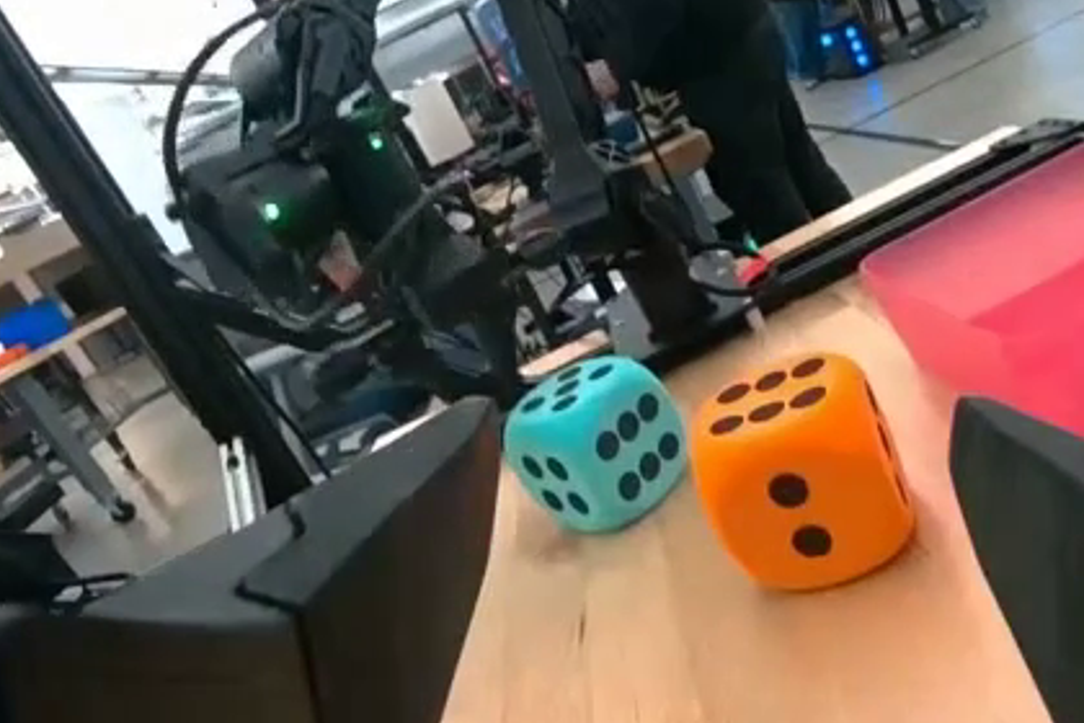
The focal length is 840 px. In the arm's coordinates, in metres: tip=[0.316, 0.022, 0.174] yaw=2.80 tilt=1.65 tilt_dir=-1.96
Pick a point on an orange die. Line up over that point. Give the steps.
Orange die: pixel (796, 466)
Spot straight below the gripper: below the image
Offset right in the image ≈ -0.008 m
Offset up in the image ≈ 0.217 m
Image right, in the arm's axes = (cos(yaw), sin(yaw)) = (cos(2.80), sin(2.80)) = (-0.942, 0.335)
Image up, in the arm's axes = (-sin(yaw), cos(yaw)) = (-0.335, -0.942)
Move = offset right · image right + offset up · image up = -0.008 · (-0.942, 0.335) + 0.217 · (-0.335, -0.942) = (-0.065, -0.207) m
New position = tip + move = (0.316, 0.022) + (-0.065, -0.207) = (0.251, -0.185) m
Distance to move = √((-0.065)² + (-0.207)²) = 0.217 m
Lined up before moving (within 0.02 m)? 0.217 ≥ 0.02, so no
